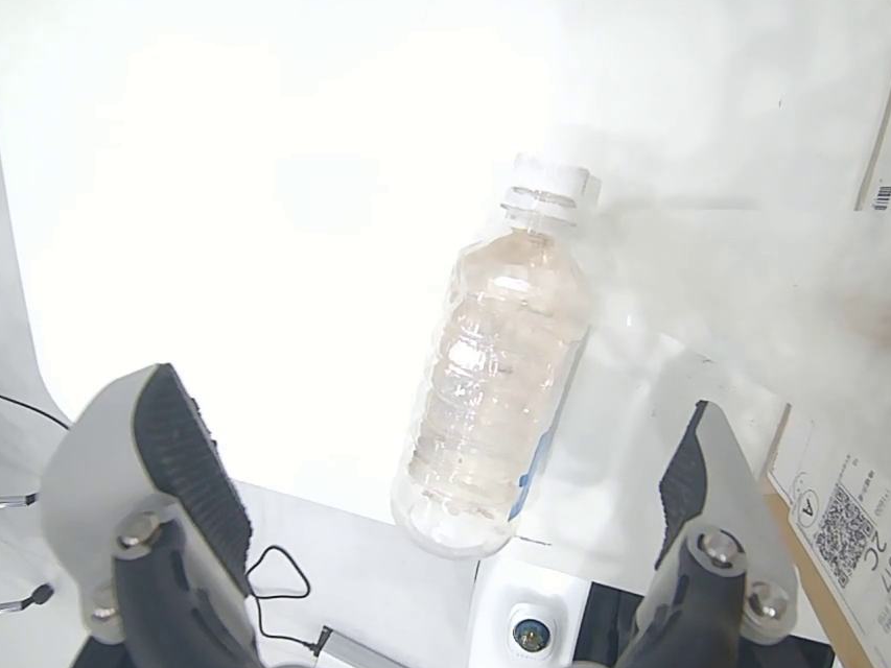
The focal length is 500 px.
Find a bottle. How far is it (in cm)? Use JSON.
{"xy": [518, 302], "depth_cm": 19.5}
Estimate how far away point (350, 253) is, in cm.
26.1
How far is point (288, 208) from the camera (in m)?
0.26
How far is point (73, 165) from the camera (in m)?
0.29
